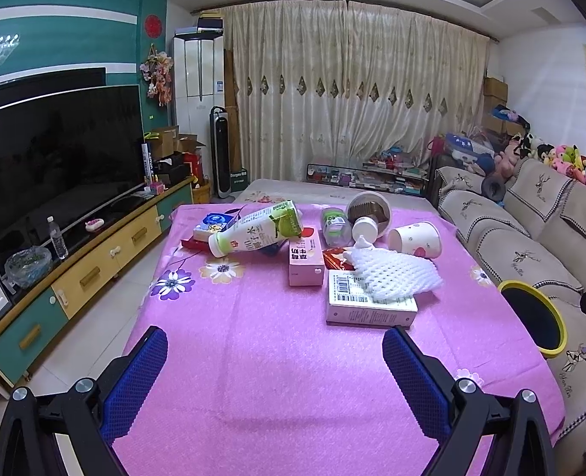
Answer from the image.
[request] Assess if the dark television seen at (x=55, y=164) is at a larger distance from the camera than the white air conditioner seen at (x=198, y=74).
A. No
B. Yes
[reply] A. No
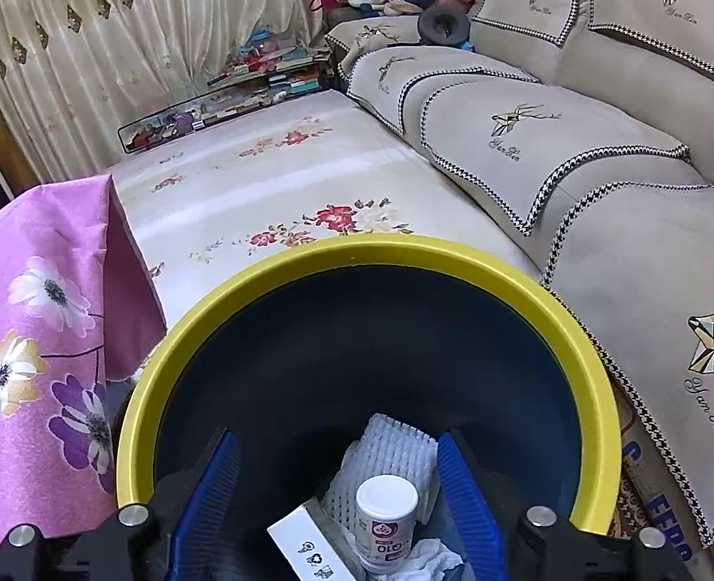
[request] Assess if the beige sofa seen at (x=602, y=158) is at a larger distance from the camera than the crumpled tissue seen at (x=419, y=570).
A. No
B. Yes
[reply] B. Yes
